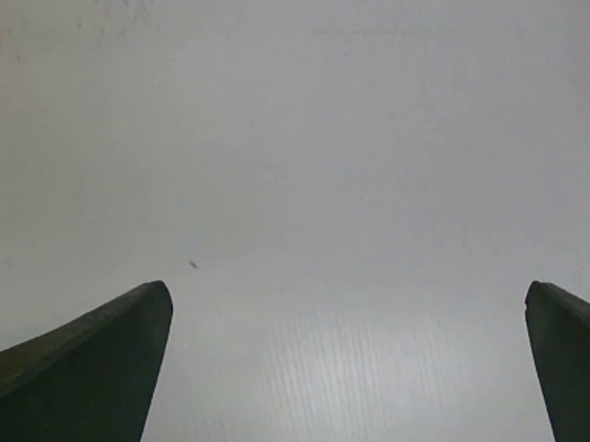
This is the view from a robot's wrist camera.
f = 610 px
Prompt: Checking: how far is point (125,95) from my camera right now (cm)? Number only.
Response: 43.9

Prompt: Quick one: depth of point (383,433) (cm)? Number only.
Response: 41.0

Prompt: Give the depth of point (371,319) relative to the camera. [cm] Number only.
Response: 42.9

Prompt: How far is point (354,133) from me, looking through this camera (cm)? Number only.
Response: 46.2

